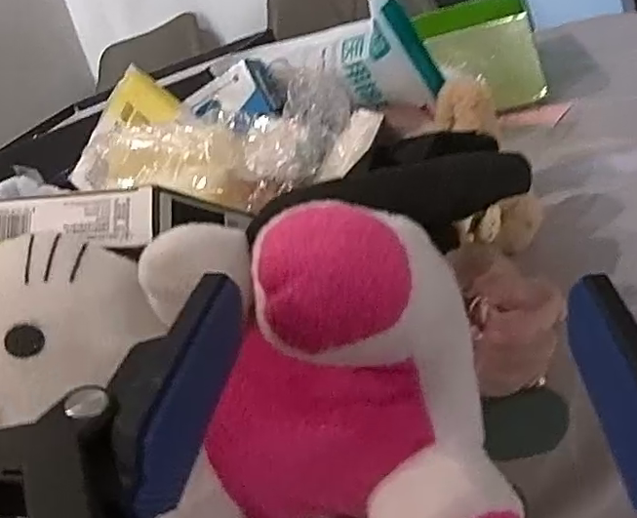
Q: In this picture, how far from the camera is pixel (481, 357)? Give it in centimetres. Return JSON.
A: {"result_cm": 21.0}
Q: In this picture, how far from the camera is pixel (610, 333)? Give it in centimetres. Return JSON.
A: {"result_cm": 9.2}
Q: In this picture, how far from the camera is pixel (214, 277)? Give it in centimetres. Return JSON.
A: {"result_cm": 11.7}
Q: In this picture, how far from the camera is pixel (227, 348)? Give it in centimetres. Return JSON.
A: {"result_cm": 11.5}
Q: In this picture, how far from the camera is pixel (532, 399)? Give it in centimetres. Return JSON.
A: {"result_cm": 20.2}
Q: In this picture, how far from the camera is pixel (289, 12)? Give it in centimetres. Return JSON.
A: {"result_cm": 137.6}
